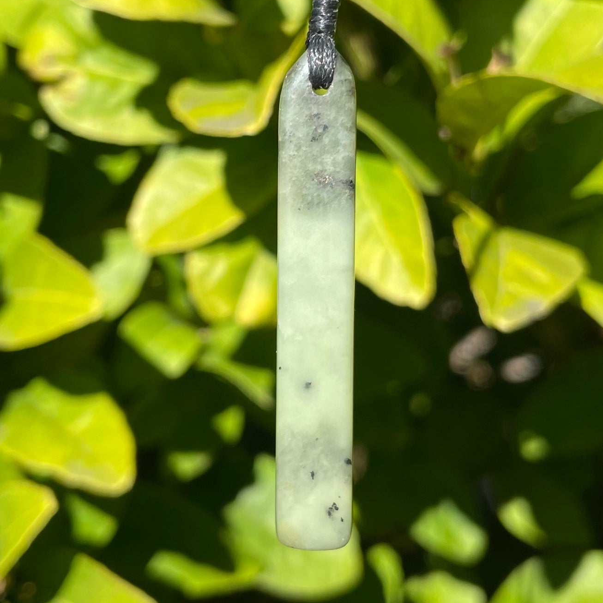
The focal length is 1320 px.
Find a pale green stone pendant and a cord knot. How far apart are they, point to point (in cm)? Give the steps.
Pale green stone pendant: at (315, 310), depth: about 19.2 cm
Cord knot: at (322, 37), depth: about 18.6 cm
Difference across the image: about 3.9 cm
Depth difference = 19.2 - 18.6 = 0.6 cm
Distance = sqrt(difference across the image^2 + depth difference^2) = sqrt(3.9^2 + 0.6^2) = 3.9 cm
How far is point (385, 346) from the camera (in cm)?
27.5
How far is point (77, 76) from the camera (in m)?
0.25
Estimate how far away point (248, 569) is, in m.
0.28
